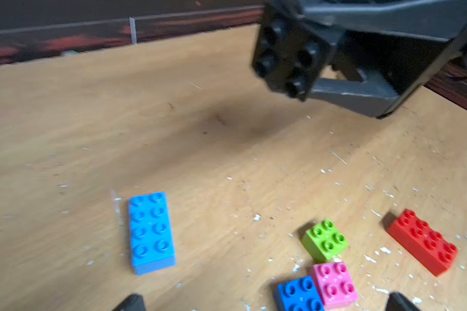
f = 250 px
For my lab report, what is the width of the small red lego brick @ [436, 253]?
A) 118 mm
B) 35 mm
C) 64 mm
B
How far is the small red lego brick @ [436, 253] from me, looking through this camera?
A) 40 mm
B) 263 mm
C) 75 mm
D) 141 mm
B
